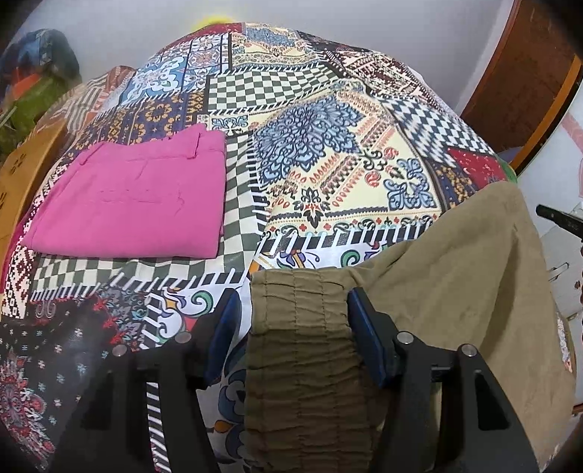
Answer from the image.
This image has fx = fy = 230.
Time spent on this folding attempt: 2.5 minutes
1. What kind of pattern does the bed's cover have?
It has a patchwork look mixing paisley, floral and checkered prints in many colours.
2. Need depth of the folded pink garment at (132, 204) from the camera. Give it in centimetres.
16.3
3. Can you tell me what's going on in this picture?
Black gripper fingers are at a bunched olive-tan cloth on a patchwork-patterned bed, with a folded pink cloth lying nearby.
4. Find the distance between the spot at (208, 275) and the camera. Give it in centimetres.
15.3
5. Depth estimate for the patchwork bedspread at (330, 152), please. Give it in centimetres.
17.8
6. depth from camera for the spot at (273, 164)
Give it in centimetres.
20.1
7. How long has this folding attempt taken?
The folding attempt has taken 2.5 minutes.
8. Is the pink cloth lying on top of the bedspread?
Yes, it is.
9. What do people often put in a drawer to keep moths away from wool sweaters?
Cedar blocks or mothballs
